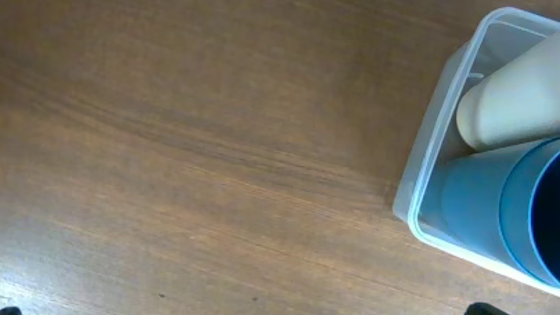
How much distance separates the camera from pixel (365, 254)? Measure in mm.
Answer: The camera is 434 mm from pixel (365, 254).
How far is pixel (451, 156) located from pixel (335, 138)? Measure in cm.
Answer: approx 10.8 cm
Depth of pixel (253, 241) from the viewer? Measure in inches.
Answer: About 17.1 in.
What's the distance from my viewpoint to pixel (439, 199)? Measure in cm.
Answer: Looks like 38.2 cm.
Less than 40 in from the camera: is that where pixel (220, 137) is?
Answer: Yes
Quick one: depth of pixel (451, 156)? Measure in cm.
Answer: Maybe 42.6 cm.
